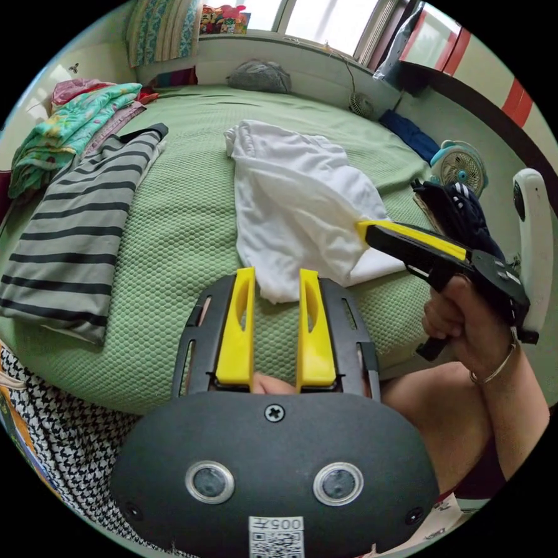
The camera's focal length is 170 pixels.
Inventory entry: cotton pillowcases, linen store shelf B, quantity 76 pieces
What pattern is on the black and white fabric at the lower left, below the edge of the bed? It has a houndstooth pattern.
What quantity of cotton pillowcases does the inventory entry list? 76 pieces
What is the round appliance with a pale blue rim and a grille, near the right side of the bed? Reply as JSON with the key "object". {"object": "fan"}
Tell me the distance from the camera to the green bed cover near (188,226). (Unit: cm) Just the number. 21.5
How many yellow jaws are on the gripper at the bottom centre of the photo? There are two yellow jaws.
